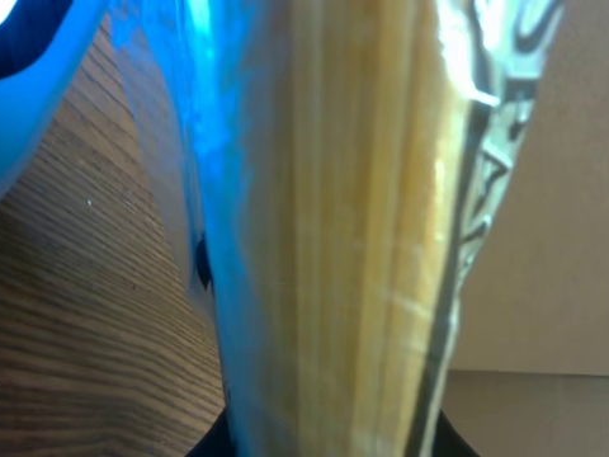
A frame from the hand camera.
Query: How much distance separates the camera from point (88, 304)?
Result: 0.148 metres.
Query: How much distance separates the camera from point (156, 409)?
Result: 0.171 metres.
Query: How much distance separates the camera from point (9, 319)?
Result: 0.125 metres.
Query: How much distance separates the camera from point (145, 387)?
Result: 0.166 metres.
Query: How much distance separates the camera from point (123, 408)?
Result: 0.157 metres.
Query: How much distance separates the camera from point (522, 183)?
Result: 0.265 metres.
